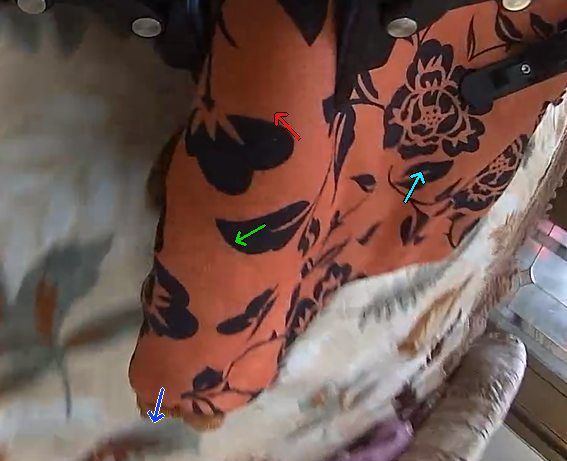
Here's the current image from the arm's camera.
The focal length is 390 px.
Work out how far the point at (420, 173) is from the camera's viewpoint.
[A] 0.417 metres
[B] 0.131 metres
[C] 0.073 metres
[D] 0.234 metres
[D] 0.234 metres
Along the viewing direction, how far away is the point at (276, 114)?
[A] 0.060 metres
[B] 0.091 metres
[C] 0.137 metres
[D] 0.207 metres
[B] 0.091 metres
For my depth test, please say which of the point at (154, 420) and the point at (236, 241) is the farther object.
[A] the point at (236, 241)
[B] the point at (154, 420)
[B] the point at (154, 420)
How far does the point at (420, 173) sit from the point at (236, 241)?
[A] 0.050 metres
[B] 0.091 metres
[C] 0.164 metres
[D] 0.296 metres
[C] 0.164 metres
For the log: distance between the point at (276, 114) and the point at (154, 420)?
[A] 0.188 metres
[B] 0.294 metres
[B] 0.294 metres
